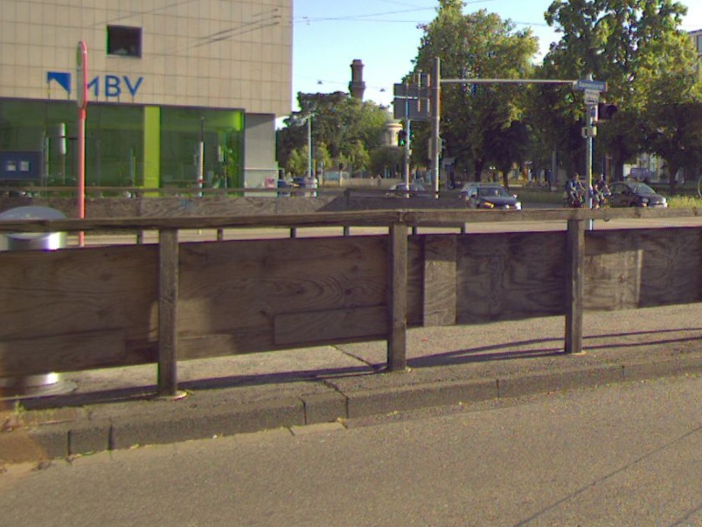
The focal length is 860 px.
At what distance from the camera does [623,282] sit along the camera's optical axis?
6.59m

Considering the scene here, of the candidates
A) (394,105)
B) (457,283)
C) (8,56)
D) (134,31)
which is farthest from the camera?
(134,31)

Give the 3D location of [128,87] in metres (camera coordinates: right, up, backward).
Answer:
(-8.05, 6.40, -34.52)

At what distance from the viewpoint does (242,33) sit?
39.5 meters

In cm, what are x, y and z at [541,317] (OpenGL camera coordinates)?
(176, -49, -790)

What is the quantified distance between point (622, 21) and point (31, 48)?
42682mm

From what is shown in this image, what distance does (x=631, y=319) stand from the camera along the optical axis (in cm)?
768

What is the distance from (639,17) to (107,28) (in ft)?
129

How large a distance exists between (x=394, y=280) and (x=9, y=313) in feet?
7.20

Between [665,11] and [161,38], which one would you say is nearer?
[161,38]

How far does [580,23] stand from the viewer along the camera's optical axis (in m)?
62.4

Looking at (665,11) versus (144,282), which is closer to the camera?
(144,282)

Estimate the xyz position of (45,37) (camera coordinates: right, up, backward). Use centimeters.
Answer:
(-1184, 878, -3743)

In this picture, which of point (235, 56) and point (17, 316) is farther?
point (235, 56)

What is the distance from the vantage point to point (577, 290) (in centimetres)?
641

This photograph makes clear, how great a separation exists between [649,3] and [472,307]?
61.9 m

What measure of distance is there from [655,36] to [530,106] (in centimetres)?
1394

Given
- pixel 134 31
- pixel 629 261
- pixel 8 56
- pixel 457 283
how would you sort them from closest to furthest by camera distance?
1. pixel 457 283
2. pixel 629 261
3. pixel 8 56
4. pixel 134 31

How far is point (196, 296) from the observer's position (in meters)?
5.63

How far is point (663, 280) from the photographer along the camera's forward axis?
678 cm

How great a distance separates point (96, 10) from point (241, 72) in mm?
6052

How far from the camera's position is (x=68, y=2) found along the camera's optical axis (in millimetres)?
37552

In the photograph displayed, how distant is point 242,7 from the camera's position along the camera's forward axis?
3943 cm
